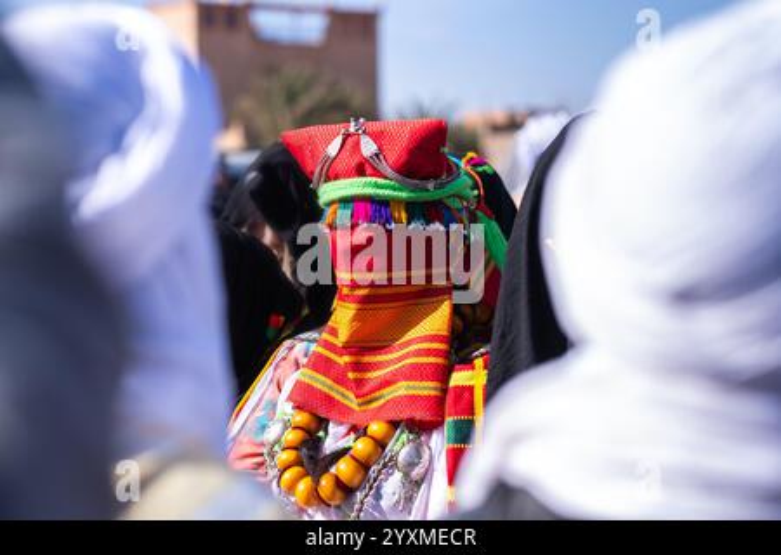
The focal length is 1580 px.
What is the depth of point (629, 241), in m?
1.529
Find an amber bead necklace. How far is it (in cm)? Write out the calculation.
Location: (341, 472)
Opposite edges: (280, 477), (393, 437)
Size in the image = sqrt((393 - 280)**2 + (477 - 437)**2) = 120 px
True size ~ 17.2 cm
Depth = focal length * true size / size in the image = 1580 * 17.2 / 120 = 226.5 cm
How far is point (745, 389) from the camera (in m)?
1.535
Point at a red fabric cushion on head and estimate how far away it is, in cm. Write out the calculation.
Location: (387, 136)
Opposite edges: (288, 150), (445, 146)
Size in the image = sqrt((445 - 288)**2 + (150 - 146)**2) = 157 px
True size ~ 22.9 cm
Depth = focal length * true size / size in the image = 1580 * 22.9 / 157 = 230.5 cm
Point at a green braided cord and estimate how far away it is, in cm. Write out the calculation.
Location: (391, 191)
Opposite edges: (318, 191), (476, 191)
Size in the image = 476 - 318 = 158 px
True size ~ 22.9 cm
Depth = focal length * true size / size in the image = 1580 * 22.9 / 158 = 229.0 cm
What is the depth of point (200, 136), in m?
1.558
